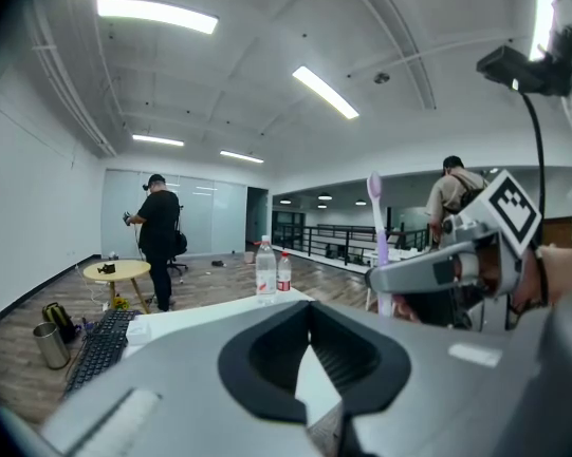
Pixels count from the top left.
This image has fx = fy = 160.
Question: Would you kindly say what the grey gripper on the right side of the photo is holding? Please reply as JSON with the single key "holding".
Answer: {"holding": "toothbrush"}

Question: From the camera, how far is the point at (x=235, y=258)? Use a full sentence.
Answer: The photo places the point at (x=235, y=258) at a depth of 4.54 m.

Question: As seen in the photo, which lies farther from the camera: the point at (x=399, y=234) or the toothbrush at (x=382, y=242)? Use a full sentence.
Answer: Of the pair the point at (x=399, y=234) and the toothbrush at (x=382, y=242), the one farther out is the point at (x=399, y=234).

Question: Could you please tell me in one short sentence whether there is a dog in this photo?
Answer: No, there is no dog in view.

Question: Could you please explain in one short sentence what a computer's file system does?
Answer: A file system organises how data is stored and found on a storage device.

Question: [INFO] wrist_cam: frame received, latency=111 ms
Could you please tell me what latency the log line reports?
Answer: 111 ms

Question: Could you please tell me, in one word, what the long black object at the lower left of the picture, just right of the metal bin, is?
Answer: Keyboard

